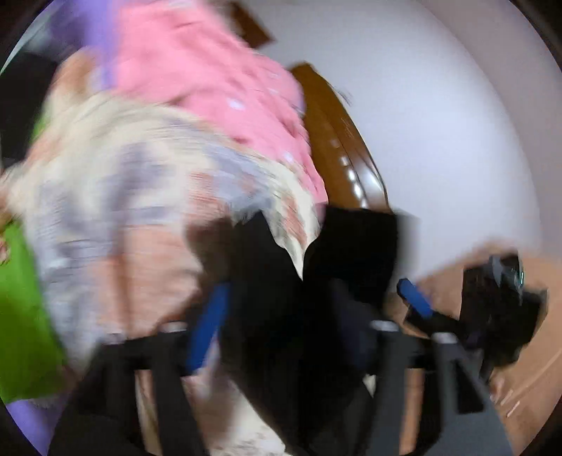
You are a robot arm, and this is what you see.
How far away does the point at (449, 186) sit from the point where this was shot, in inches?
61.1 in
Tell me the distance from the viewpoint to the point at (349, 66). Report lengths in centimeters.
165.4 cm
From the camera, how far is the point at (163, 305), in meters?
0.101 m
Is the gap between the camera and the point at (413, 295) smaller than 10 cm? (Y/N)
N
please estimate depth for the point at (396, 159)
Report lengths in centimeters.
168.5 cm
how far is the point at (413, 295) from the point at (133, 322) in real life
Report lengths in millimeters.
218 mm
